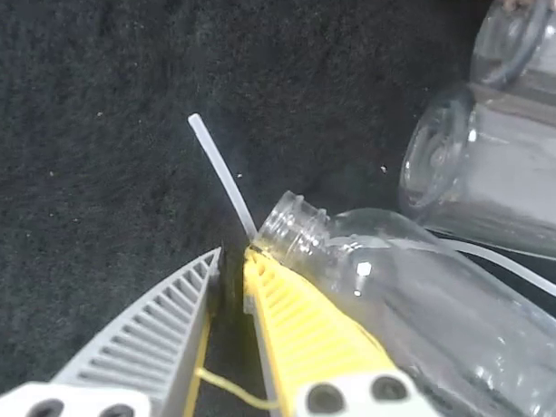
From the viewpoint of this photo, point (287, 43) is 14 centimetres away.
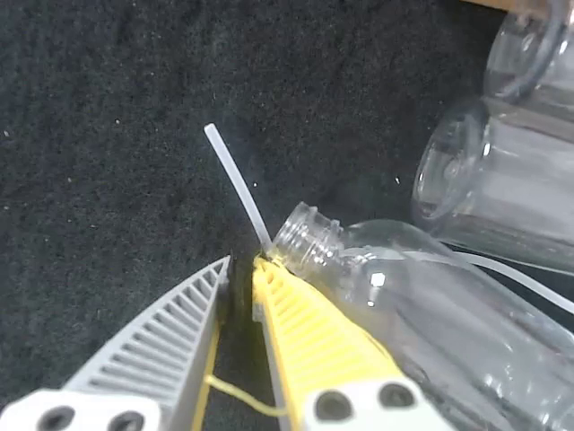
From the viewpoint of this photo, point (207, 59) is 14 centimetres away.
